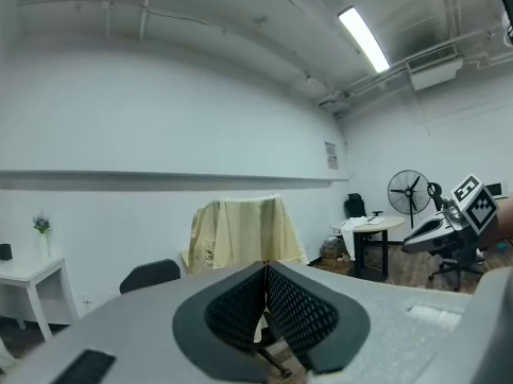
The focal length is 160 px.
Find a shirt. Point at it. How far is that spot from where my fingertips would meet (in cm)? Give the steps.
Where the fingertips would meet: pixel (279, 252), depth ≈ 11.0 cm
Shirt: pixel (241, 233), depth ≈ 56.2 cm
Forward = object depth - fingertip depth = 56.2 - 11.0 = 45.2 cm
Right of the fingertips ≈ -10.7 cm
Down from the fingertips ≈ 14.8 cm
Total distance = √(forward² + right² + down²) = √(45.2² + (-10.7)² + 14.8²) = 48.8 cm
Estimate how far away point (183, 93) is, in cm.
150.5
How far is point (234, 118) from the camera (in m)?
1.862
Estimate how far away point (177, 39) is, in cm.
143.3
